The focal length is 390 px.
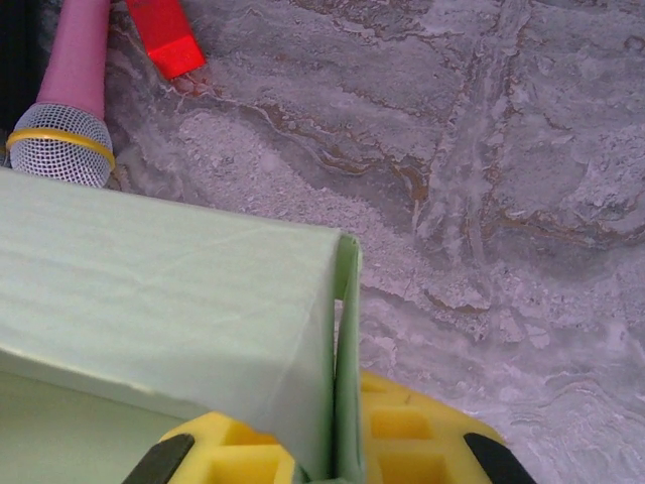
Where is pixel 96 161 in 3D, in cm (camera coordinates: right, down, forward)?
(-13.0, -4.6, 22.3)

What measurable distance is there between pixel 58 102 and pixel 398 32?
0.216 m

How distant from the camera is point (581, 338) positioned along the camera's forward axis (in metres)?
0.235

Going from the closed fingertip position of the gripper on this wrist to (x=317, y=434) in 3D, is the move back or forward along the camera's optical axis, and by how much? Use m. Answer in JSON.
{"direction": "back", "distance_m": 0.028}

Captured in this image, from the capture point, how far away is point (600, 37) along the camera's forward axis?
26.4 centimetres

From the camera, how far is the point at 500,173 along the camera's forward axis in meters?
0.251

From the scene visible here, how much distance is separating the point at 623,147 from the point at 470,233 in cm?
11.7

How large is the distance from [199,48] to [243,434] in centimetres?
24.9

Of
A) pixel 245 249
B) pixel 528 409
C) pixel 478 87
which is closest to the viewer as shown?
pixel 245 249

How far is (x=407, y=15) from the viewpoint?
269mm

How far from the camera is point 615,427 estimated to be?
22.7 centimetres

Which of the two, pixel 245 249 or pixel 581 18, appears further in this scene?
pixel 581 18

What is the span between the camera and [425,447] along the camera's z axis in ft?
0.196

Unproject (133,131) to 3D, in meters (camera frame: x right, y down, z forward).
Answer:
(-0.126, -0.074, 0.260)

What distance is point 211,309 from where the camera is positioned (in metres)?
0.068

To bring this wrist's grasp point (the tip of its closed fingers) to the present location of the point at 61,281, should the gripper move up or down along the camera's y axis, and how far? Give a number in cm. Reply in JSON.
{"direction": "up", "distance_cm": 2.9}

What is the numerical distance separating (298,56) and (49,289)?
242mm

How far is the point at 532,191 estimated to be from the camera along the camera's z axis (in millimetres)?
249

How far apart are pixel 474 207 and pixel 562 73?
112 millimetres

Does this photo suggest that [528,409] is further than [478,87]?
No

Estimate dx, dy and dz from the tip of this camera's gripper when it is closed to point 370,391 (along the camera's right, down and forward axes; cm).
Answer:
(0.8, -0.5, -1.4)

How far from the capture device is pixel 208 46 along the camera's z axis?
0.268 m

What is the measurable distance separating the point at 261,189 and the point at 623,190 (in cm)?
23.0

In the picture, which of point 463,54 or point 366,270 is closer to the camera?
point 366,270

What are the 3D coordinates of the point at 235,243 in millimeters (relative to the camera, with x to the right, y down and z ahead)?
(-18, 0, 81)

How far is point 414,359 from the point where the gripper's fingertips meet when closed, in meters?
0.155

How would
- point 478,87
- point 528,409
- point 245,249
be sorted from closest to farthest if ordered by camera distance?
point 245,249, point 528,409, point 478,87
